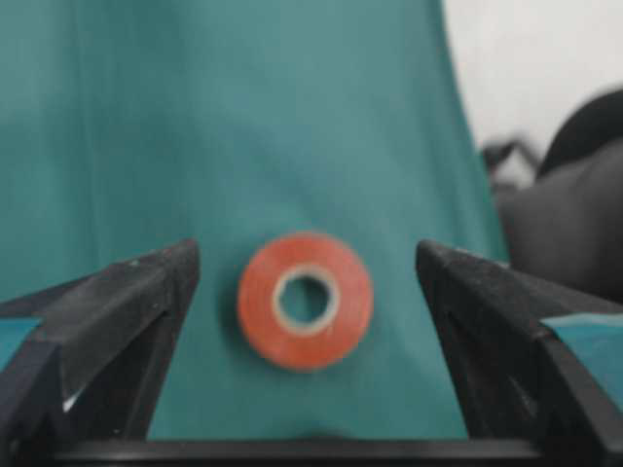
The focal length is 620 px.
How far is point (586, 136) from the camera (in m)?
0.77
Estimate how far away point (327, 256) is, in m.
0.35
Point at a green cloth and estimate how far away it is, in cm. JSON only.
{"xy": [235, 125], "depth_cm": 37.3}
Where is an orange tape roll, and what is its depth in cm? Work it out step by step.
Position in the image: (302, 347)
Edge pixels: (305, 233), (305, 371)
Apparent span = 371 − 233 = 138 px
True span ≈ 7.6 cm
Distance from the camera = focal length × true span / apparent span = 620 × 7.6 / 138 = 34.1 cm
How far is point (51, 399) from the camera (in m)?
0.09
